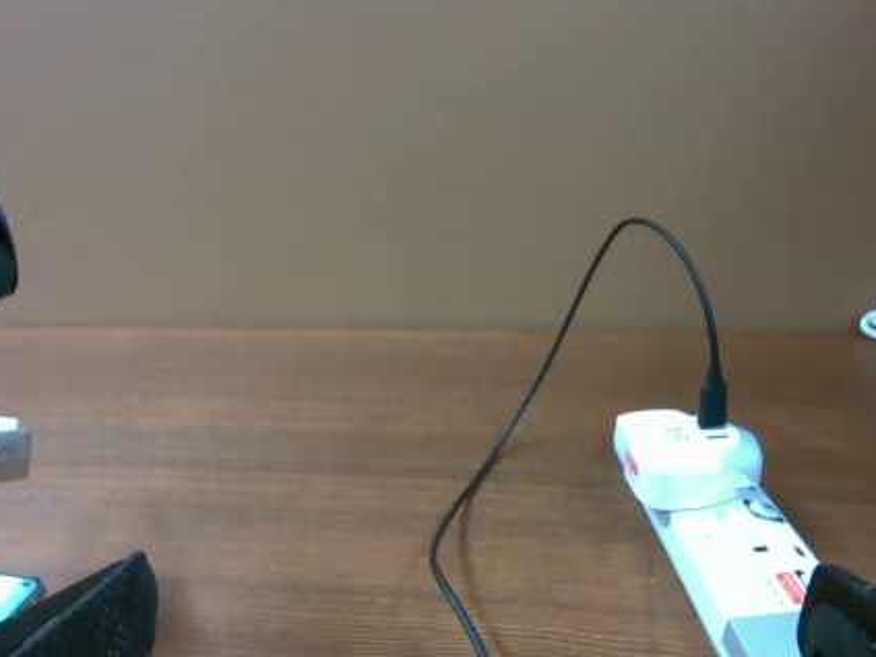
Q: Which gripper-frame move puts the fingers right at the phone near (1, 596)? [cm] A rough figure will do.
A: Left: 24cm / down: 18cm / forward: 18cm
